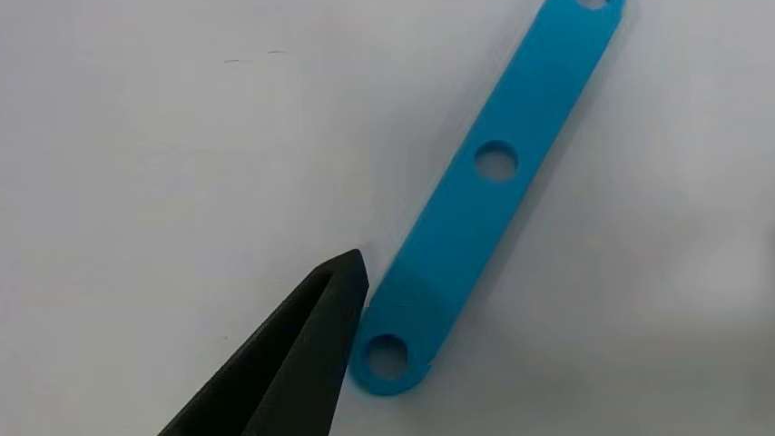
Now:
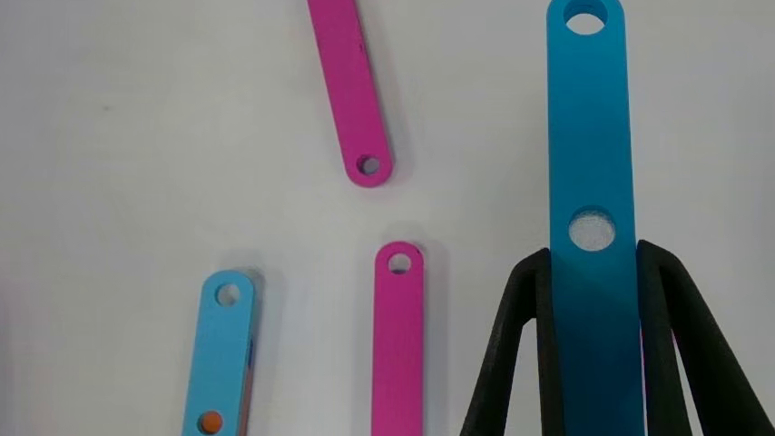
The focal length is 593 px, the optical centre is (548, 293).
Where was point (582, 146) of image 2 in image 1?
moved
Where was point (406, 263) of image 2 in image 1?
out of view
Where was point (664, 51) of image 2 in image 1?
out of view
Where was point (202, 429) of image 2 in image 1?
out of view
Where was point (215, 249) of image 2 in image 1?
out of view
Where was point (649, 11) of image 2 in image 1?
out of view
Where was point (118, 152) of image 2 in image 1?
out of view
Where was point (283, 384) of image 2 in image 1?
out of view
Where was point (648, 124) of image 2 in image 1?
out of view
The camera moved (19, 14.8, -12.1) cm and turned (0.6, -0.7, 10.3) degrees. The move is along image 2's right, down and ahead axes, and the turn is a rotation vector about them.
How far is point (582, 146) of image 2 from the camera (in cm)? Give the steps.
Match in image 1: it moved, so can't triangulate
Estimated depth: about 13.8 cm
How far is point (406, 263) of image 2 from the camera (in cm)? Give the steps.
Match in image 1: out of view, so can't triangulate
Estimated depth: about 25.5 cm
